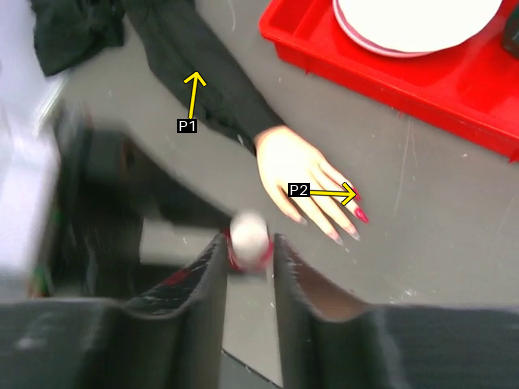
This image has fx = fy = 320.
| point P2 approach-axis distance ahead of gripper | 0.184 meters. |
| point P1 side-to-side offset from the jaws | Left by 0.089 meters. |
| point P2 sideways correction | Right by 0.126 meters. |
